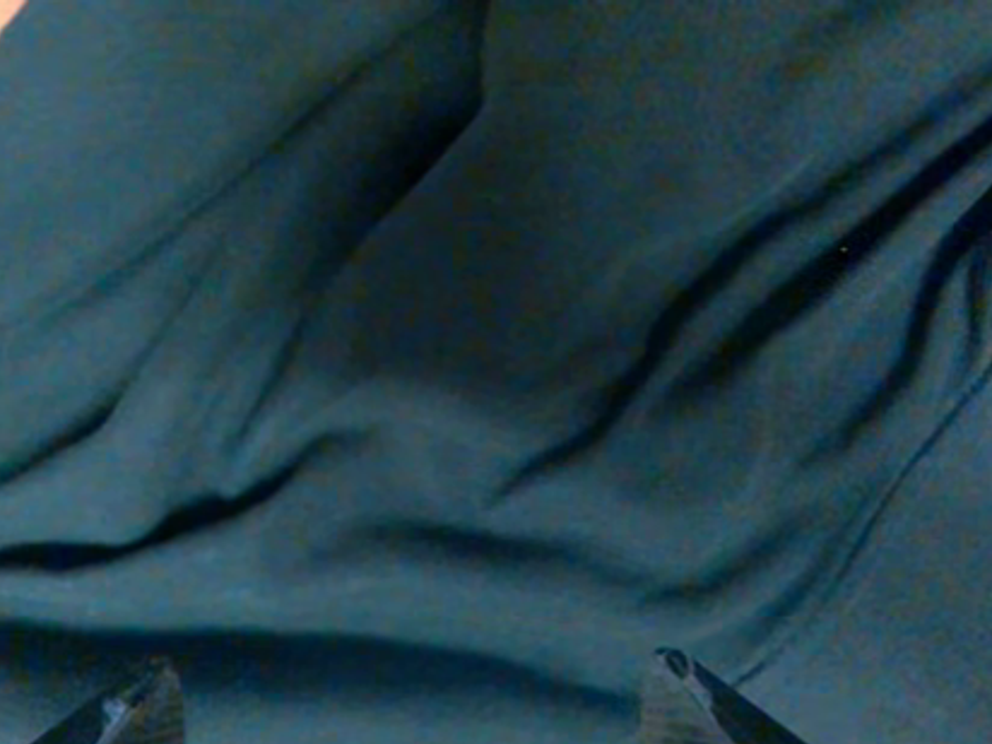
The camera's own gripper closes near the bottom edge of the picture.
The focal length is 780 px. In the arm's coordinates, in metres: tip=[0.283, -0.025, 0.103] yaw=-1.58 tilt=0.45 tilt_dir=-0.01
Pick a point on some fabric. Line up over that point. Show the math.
Fabric: at (417, 352)
Spot straight below the gripper: (408, 571)
Gap right in the image ≈ 0.002 m
Gap up in the image ≈ 0.058 m
Image right, in the arm's axes = (cos(yaw), sin(yaw)) = (cos(-1.58), sin(-1.58)) = (-0.009, -1.000)
Image up, in the arm's axes = (-sin(yaw), cos(yaw)) = (1.000, -0.009)
Move = gap right × image right + gap up × image up = 0.002 × (-0.009, -1.000) + 0.058 × (1.000, -0.009) = (0.058, -0.003) m
Target = tip + move = (0.283, -0.025) + (0.058, -0.003) = (0.341, -0.028) m
Distance to move = √(0.058² + (-0.003)²) = 0.058 m
Lined up before the move (within 0.02 m)? 0.058 ≥ 0.02, so no
